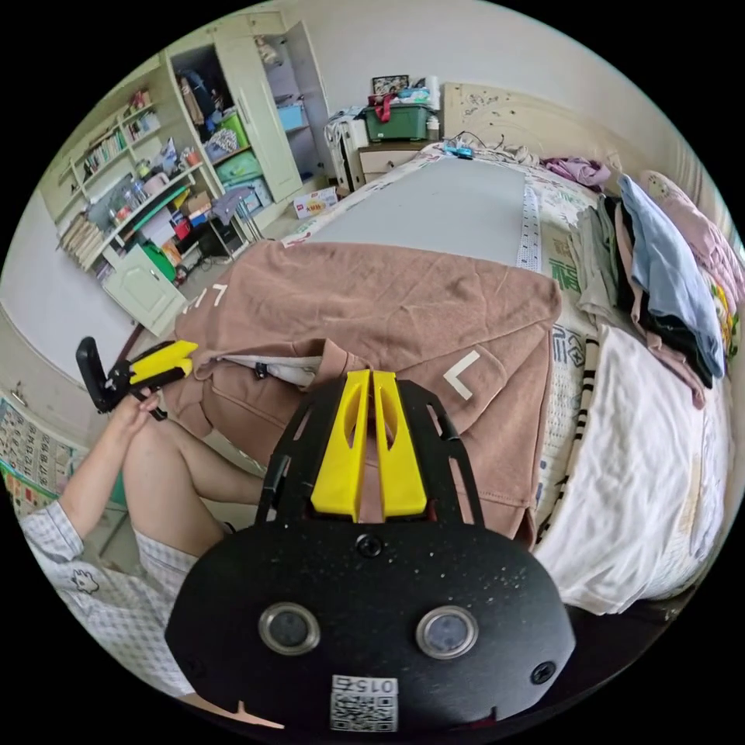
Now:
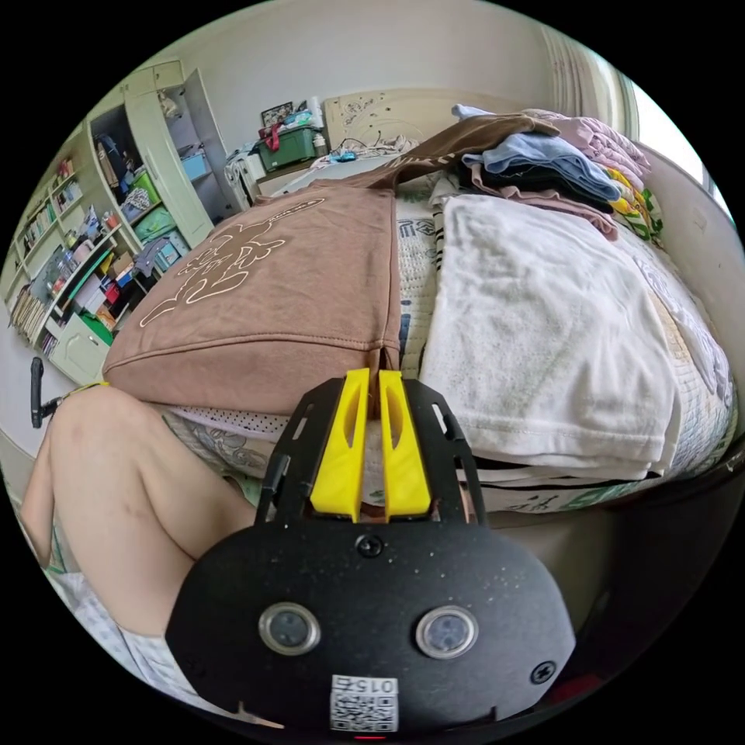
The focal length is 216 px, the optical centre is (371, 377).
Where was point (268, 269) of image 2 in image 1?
[425, 363]
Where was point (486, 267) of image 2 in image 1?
[609, 459]
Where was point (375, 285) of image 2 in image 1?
[530, 449]
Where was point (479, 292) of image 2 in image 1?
[594, 488]
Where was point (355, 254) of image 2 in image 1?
[519, 387]
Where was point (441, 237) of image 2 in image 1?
[590, 388]
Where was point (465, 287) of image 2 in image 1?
[588, 477]
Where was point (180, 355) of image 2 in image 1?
hidden
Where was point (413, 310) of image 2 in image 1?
[545, 476]
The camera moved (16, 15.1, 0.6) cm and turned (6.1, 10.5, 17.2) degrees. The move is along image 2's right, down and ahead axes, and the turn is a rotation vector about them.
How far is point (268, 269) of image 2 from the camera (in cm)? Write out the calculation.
Match in image 1: (425, 363)
Lens distortion: too large to triangulate
Depth ≈ 26.5 cm
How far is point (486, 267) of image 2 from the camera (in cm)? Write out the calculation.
Match in image 1: (609, 459)
Lens distortion: too large to triangulate
Depth ≈ 19.6 cm
